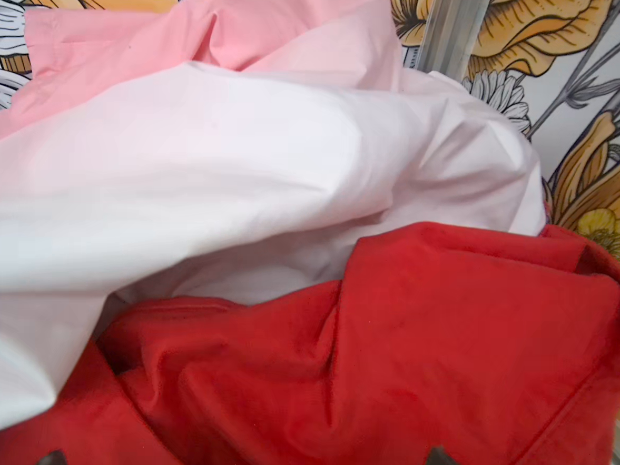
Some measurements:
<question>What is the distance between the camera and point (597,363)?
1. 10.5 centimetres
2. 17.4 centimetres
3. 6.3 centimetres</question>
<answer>2</answer>
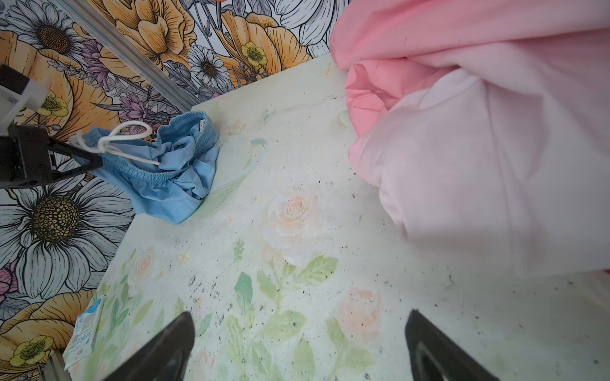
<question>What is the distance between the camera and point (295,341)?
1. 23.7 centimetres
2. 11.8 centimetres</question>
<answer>1</answer>
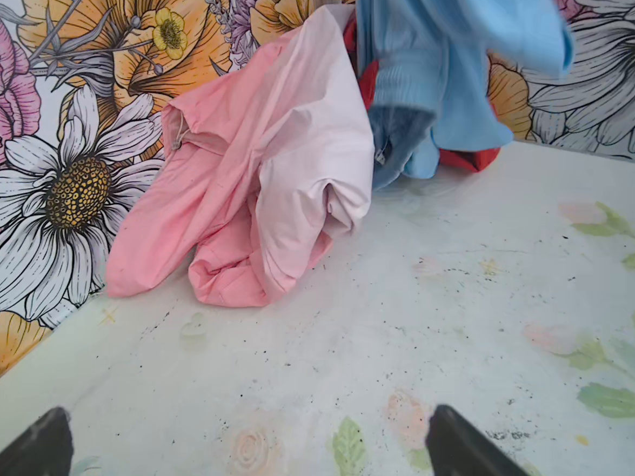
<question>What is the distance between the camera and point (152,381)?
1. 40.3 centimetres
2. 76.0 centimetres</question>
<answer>1</answer>
